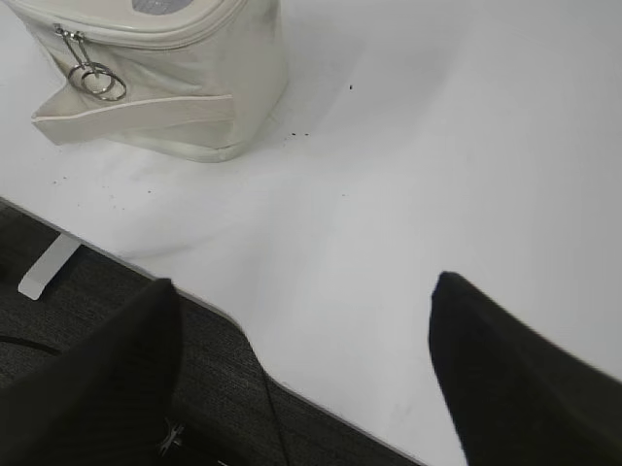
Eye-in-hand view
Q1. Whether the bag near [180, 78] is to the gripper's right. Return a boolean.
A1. False

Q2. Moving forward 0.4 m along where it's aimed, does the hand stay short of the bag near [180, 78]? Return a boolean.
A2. False

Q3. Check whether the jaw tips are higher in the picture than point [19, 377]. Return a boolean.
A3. True

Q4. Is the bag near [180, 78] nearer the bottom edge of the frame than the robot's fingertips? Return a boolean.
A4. False

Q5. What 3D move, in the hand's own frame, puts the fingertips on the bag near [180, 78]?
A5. 0.080 m to the left; 0.025 m up; 0.229 m forward

